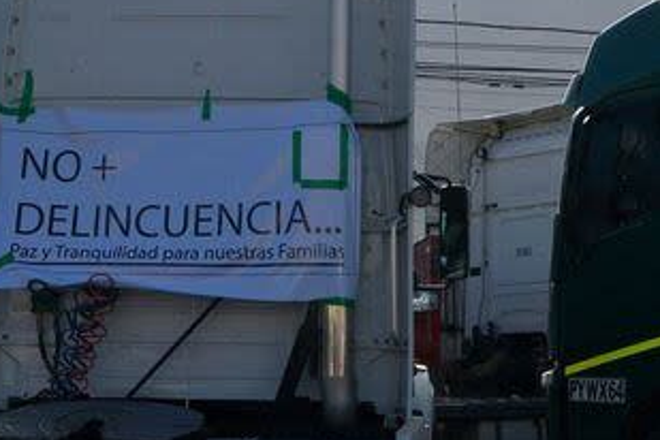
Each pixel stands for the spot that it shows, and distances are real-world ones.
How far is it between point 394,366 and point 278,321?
2.09 feet

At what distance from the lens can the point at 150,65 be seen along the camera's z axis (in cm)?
777

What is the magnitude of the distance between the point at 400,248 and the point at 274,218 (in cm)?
67

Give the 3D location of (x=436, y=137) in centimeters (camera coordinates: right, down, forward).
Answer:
(118, -90, 1634)

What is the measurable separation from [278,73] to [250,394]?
1.65 meters

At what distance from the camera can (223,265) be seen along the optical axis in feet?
24.4

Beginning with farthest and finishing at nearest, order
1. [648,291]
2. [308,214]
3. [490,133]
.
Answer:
[490,133] > [648,291] > [308,214]

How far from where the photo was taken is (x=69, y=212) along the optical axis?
7.50 m

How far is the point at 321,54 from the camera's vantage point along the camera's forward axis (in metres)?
7.65

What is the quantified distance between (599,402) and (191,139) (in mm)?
3377

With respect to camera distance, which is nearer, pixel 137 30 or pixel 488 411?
pixel 137 30

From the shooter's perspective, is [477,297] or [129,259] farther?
[477,297]

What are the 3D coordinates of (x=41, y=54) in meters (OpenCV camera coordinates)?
(-1.46, -0.83, 7.75)

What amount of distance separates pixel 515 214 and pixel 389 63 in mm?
8255

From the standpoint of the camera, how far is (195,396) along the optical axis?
759 cm

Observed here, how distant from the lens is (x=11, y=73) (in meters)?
7.71

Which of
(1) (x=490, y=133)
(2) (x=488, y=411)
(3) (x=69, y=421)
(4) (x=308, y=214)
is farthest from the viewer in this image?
(1) (x=490, y=133)

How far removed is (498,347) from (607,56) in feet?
20.4

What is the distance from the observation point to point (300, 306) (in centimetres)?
747

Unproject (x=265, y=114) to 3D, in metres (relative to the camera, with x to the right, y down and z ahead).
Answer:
(-0.32, -0.53, 7.56)

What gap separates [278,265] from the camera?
7355 mm

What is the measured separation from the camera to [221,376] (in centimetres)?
761

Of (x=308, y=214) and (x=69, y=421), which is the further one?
(x=308, y=214)
